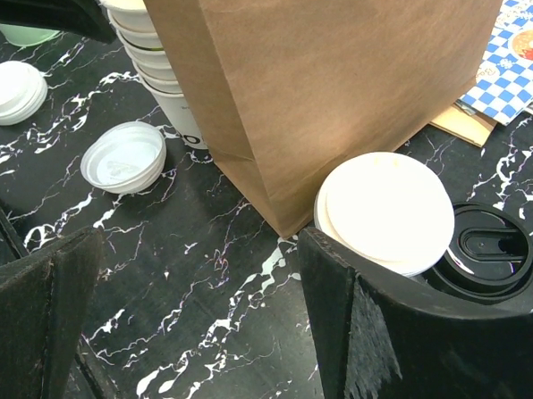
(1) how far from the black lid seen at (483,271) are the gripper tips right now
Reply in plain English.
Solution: Right now, the black lid seen at (483,271) is 282 millimetres from the gripper tips.
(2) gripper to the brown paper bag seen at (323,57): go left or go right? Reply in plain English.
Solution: To grasp the brown paper bag, the jaws have to slide right.
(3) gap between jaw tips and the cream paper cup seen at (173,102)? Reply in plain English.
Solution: The cream paper cup seen at (173,102) is located 227 millimetres from the end effector's fingertips.
